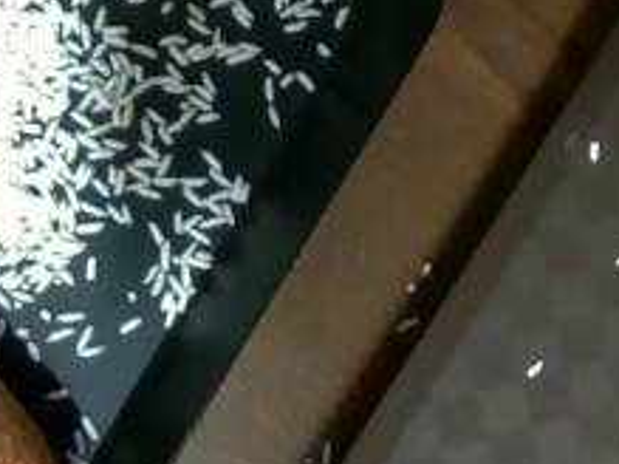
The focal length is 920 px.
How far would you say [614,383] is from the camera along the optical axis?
256 mm

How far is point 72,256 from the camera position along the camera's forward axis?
8.80 inches

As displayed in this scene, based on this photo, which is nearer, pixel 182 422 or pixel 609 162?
pixel 182 422

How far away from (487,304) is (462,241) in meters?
0.02

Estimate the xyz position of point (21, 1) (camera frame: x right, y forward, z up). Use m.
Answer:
(-0.070, 0.216, 0.056)

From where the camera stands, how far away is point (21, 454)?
0.665 feet

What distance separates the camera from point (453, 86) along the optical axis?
24.4cm

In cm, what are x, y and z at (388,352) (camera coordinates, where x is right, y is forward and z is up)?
(2.0, 24.5, -3.1)

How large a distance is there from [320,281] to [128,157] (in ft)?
0.19

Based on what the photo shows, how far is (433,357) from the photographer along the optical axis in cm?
24.5

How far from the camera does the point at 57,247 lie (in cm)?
22.3

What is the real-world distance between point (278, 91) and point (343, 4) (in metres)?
0.03

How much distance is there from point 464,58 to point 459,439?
10.0cm

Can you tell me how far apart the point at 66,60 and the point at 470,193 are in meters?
0.11

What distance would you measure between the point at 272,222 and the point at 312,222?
0.055ft

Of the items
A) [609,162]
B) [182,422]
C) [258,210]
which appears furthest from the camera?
[609,162]

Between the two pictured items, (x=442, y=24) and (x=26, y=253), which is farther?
(x=442, y=24)

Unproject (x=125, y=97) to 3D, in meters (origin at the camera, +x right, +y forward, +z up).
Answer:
(-0.046, 0.223, 0.033)

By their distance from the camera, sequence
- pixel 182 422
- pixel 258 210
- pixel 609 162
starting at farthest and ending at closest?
1. pixel 609 162
2. pixel 258 210
3. pixel 182 422

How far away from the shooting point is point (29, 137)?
0.22 metres

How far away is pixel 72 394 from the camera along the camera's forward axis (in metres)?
0.23

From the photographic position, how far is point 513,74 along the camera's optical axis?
24.7cm

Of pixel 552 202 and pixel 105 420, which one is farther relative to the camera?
pixel 552 202
